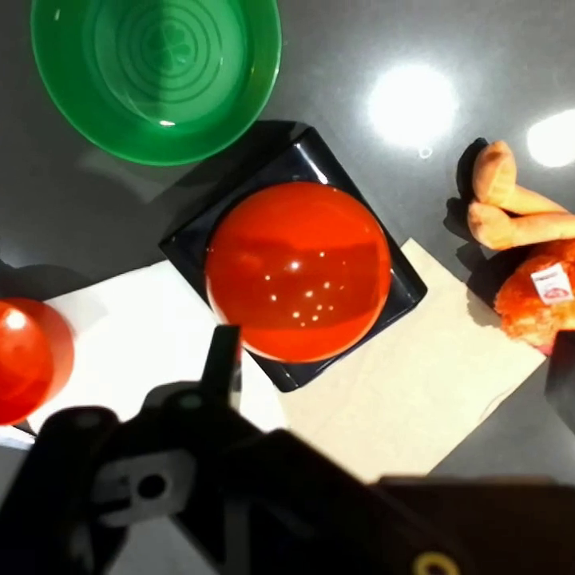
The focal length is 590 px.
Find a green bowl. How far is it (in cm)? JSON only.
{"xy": [157, 77], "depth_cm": 33.0}
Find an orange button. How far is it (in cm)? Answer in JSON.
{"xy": [298, 272], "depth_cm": 25.8}
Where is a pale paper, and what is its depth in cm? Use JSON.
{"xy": [370, 408], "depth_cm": 40.8}
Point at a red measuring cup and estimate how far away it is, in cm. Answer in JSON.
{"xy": [4, 358], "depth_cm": 36.9}
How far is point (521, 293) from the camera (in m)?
0.336
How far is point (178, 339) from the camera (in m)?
0.386
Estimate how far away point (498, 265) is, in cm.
37.8
